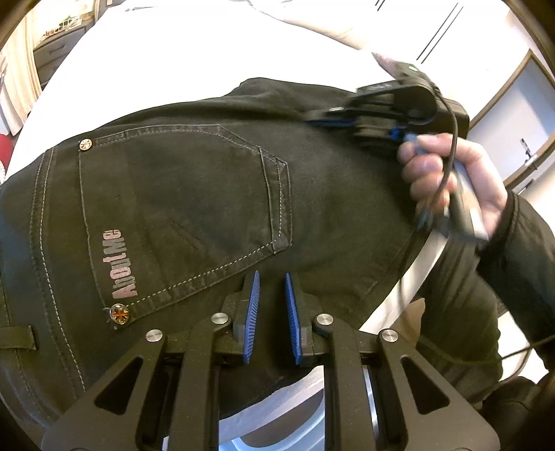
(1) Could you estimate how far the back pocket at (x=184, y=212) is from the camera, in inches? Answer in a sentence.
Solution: From the viewpoint of this photo, the back pocket at (x=184, y=212) is 4.5 inches away.
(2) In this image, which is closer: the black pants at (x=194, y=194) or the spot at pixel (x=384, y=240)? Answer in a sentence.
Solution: Weighing the black pants at (x=194, y=194) against the spot at pixel (x=384, y=240) for camera distance, the nearer is the black pants at (x=194, y=194).
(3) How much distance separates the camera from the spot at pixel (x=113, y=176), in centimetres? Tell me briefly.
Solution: The spot at pixel (x=113, y=176) sits 10.4 centimetres from the camera.
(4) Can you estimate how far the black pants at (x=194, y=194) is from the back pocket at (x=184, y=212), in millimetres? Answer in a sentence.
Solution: As the crow flies, the back pocket at (x=184, y=212) to the black pants at (x=194, y=194) is 12 millimetres.
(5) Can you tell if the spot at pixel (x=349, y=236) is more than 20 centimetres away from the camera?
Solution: No
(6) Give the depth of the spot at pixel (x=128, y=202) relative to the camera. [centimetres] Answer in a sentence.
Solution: From where the picture was taken, the spot at pixel (x=128, y=202) is about 10.5 centimetres away.
